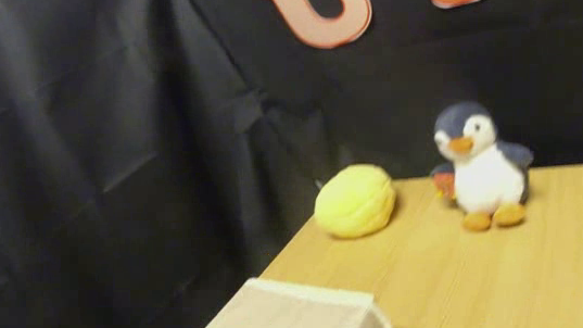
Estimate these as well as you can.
**Question:** On the image's horizontal axis, does the yellow plush ball seen at x=353, y=200 fall left or right of the penguin toy seen at x=484, y=167?
A. left B. right
**Answer:** A

**Question:** Is the yellow plush ball seen at x=353, y=200 under 40 centimeters wide?
A. No B. Yes
**Answer:** B

